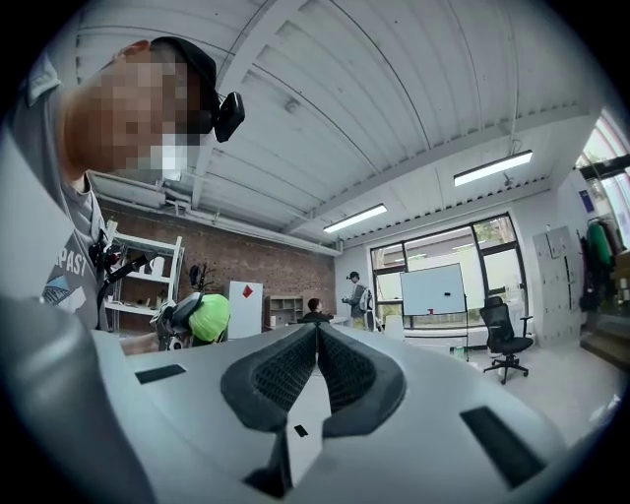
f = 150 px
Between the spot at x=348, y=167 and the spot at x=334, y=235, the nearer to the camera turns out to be the spot at x=348, y=167.
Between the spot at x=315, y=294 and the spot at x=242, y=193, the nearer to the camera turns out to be the spot at x=242, y=193.
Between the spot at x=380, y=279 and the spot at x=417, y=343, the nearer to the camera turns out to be the spot at x=417, y=343.
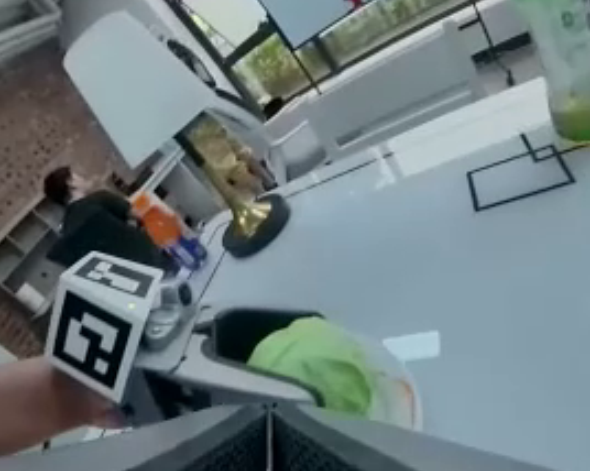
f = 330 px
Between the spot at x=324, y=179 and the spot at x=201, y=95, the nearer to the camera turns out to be the spot at x=201, y=95.
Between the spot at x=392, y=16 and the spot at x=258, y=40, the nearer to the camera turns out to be the spot at x=392, y=16.
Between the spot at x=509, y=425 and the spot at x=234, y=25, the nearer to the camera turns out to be the spot at x=509, y=425.
